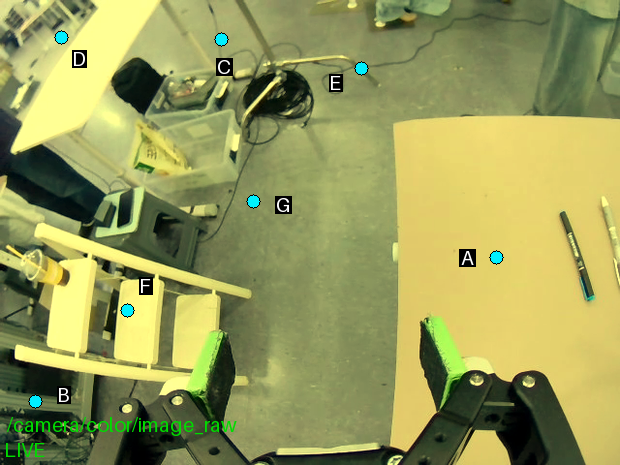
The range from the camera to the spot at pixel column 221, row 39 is 2.4 m.
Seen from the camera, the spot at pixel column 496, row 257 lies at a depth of 0.4 m.
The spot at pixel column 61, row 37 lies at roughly 4.0 m from the camera.
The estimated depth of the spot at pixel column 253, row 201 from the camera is 1.7 m.
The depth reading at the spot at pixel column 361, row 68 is 1.6 m.
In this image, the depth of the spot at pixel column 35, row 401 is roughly 1.2 m.
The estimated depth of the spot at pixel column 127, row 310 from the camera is 1.2 m.
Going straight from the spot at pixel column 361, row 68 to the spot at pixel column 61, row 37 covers 5.5 m.
